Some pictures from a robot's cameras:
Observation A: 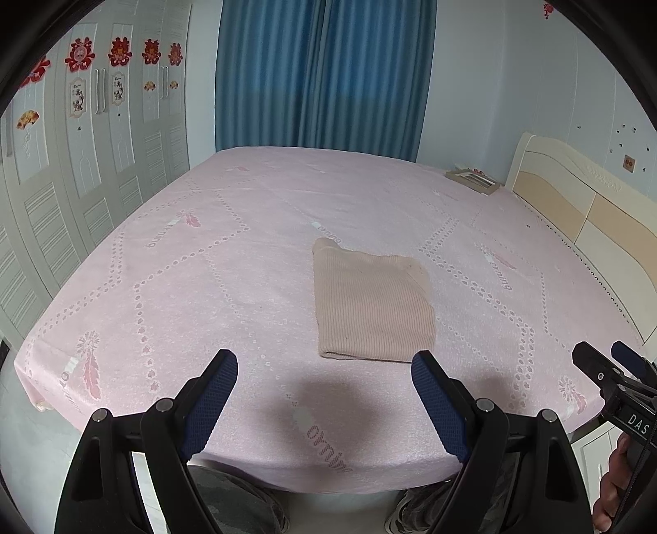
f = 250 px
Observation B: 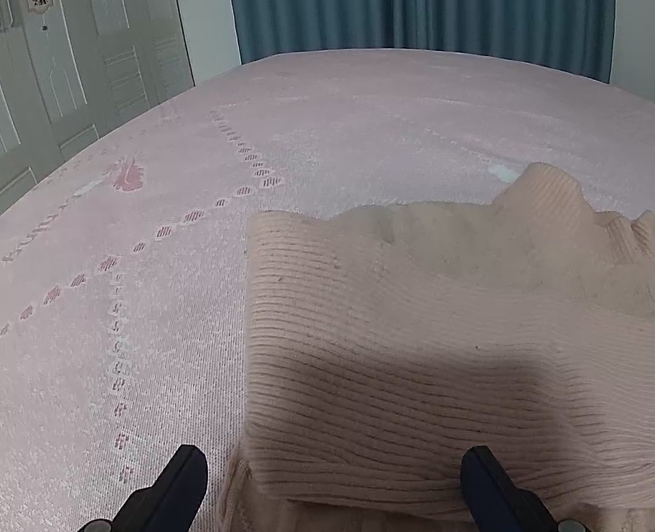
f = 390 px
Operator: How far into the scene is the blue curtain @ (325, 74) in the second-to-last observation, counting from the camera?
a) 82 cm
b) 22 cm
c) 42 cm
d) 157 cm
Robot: d) 157 cm
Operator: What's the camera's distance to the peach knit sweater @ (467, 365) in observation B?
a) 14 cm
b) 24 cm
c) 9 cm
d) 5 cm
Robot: a) 14 cm
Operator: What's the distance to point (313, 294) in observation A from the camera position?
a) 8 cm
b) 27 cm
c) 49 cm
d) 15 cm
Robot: c) 49 cm
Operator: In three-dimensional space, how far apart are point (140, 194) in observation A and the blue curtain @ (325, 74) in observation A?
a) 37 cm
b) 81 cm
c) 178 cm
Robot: c) 178 cm
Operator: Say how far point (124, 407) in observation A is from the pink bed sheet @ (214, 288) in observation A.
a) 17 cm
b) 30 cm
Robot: b) 30 cm
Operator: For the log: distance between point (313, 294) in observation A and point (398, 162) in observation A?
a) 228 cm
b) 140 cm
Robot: b) 140 cm
